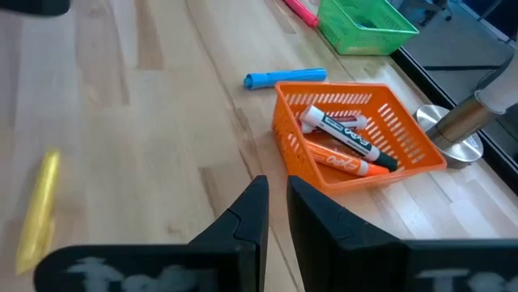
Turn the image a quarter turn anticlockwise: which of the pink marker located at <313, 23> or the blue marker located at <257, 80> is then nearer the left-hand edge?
the pink marker
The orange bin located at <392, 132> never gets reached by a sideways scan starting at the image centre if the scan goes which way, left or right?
left
